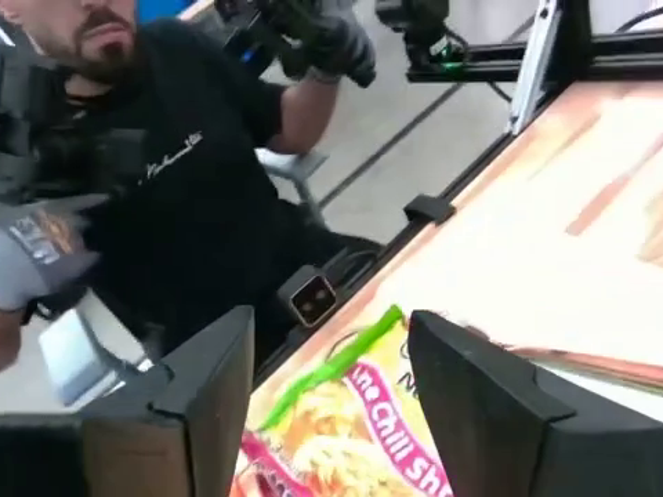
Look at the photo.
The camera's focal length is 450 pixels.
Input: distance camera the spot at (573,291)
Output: Its depth is about 36.7 centimeters.
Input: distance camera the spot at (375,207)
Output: Its depth is about 205.9 centimeters.
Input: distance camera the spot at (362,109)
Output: Its depth is about 290.6 centimeters.
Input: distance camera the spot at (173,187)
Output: Its depth is about 64.4 centimeters.
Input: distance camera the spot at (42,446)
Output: Its depth is about 3.3 centimeters.
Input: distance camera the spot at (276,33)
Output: Its depth is about 54.4 centimeters.
